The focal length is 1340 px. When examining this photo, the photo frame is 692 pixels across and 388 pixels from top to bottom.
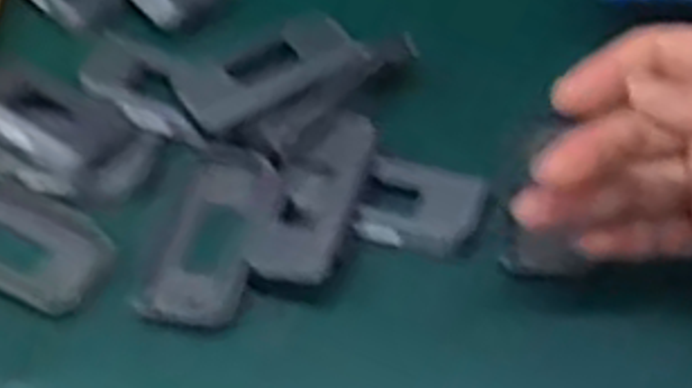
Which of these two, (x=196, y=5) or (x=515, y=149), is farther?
(x=196, y=5)

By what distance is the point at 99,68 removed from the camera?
0.555 metres

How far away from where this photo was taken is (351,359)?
483 millimetres

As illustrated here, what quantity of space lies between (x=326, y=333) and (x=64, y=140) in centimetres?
13.2

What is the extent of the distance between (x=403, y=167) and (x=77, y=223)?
125mm

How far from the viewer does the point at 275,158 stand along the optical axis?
1.711 feet

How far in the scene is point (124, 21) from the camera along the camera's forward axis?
22.54 inches

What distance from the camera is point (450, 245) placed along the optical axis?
50.1cm

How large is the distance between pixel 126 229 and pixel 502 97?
0.515 ft

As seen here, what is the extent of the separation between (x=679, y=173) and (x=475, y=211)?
0.274ft

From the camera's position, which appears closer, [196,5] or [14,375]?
[14,375]

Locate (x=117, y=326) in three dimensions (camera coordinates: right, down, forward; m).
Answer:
(-0.082, 0.047, 0.490)

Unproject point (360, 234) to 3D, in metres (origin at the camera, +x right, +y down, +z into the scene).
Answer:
(0.005, 0.015, 0.501)

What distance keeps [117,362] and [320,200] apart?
0.095 m

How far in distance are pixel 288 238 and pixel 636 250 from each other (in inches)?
4.94

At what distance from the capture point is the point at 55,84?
21.77 inches

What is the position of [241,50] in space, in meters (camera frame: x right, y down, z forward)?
(-0.043, -0.060, 0.555)

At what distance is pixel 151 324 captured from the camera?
48.9cm

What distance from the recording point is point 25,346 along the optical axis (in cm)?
49.2

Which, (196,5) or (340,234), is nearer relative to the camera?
(340,234)

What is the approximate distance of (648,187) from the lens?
1.507ft
